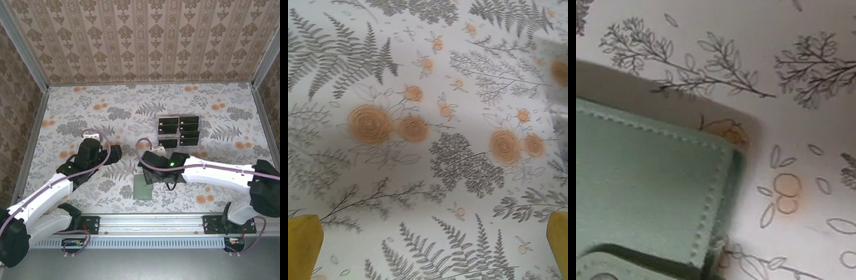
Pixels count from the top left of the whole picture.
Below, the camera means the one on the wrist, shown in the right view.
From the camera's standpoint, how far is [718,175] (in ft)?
0.547

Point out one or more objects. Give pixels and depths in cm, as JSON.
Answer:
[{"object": "card holder", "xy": [596, 228], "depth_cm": 17.1}]

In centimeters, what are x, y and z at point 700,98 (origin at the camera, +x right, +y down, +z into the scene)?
(-0.5, -1.4, 18.3)

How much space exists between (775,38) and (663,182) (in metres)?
0.058

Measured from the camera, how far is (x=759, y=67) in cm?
17.9

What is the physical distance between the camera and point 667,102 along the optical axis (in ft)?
0.607

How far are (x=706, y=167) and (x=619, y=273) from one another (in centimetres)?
3.9

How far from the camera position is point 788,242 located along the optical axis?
181 millimetres

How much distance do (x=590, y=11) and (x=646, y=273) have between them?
0.087 metres

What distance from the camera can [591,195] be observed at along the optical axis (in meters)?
0.170

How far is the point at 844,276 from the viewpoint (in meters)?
0.178

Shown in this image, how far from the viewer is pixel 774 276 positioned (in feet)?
0.598

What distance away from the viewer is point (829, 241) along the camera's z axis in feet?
0.585

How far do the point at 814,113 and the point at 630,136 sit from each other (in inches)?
2.30

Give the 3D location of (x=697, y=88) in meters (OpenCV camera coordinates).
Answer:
(-0.006, -0.017, 0.183)
